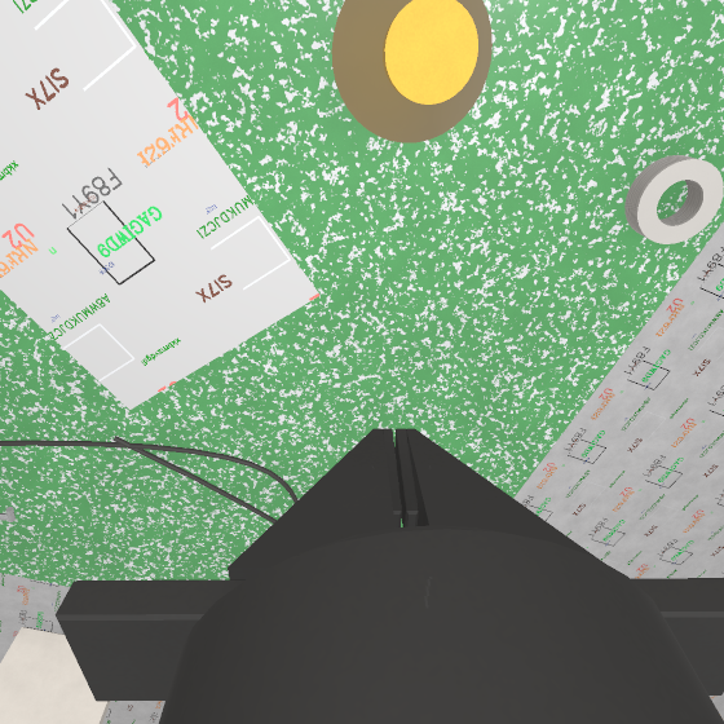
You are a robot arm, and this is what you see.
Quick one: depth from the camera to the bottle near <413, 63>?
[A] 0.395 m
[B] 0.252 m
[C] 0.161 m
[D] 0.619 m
C
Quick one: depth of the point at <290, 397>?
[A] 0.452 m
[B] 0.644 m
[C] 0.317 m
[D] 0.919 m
A
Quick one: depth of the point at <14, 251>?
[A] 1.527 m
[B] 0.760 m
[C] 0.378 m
C
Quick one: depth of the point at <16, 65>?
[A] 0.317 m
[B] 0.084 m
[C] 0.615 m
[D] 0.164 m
A
